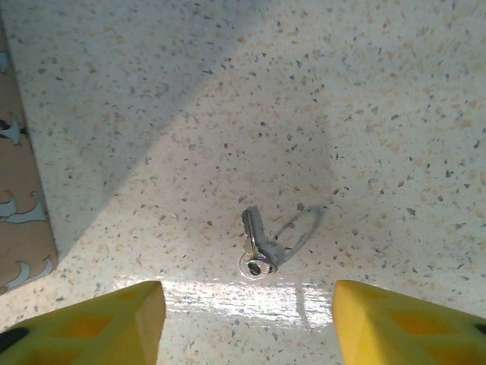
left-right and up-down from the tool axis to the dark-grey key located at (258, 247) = right 0.006 meters, down 0.021 meters
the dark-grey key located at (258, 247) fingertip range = 0.056 meters
